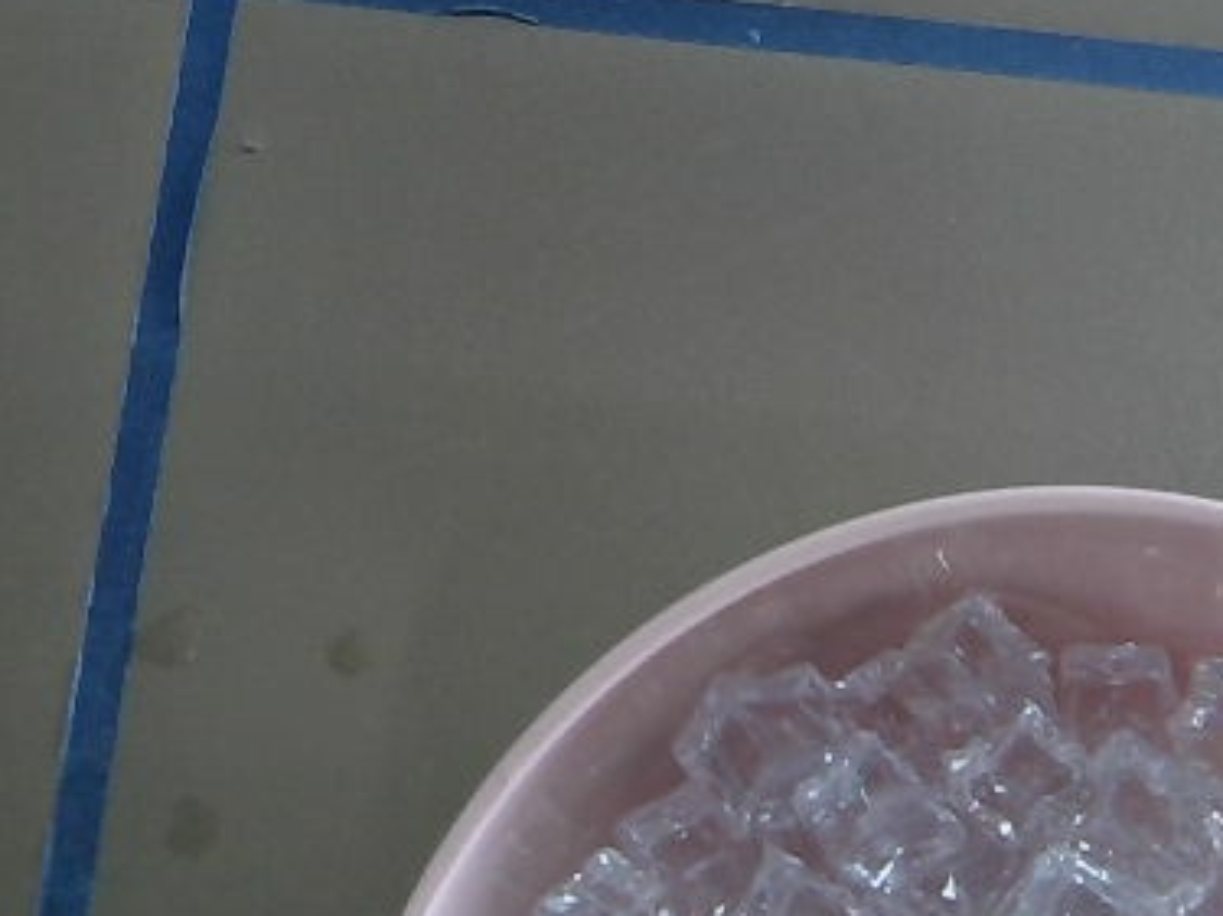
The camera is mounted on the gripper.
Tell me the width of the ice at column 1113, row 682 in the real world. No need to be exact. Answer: 0.02 m
